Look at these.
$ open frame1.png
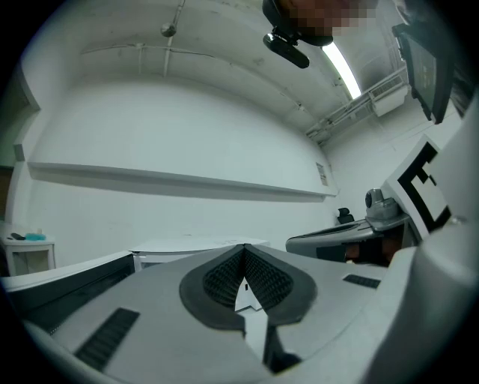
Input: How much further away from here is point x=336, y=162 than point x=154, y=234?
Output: 162.5 cm
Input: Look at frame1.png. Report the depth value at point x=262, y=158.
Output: 134.3 cm
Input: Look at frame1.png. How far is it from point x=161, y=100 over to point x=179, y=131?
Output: 53.3 cm
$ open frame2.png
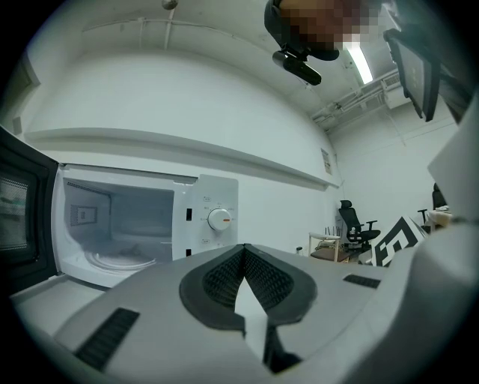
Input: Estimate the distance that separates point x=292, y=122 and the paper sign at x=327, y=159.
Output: 119.3 cm
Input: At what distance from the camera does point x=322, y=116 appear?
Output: 193.9 cm
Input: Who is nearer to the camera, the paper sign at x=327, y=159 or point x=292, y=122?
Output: point x=292, y=122
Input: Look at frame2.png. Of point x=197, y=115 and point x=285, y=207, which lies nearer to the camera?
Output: point x=197, y=115
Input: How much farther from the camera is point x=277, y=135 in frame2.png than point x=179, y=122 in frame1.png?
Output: 32.2 cm
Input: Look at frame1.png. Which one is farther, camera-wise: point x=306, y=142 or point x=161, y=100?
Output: point x=306, y=142
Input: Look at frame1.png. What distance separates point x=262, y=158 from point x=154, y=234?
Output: 135.7 cm
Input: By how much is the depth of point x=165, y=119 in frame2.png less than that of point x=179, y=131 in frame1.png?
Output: 23.8 cm
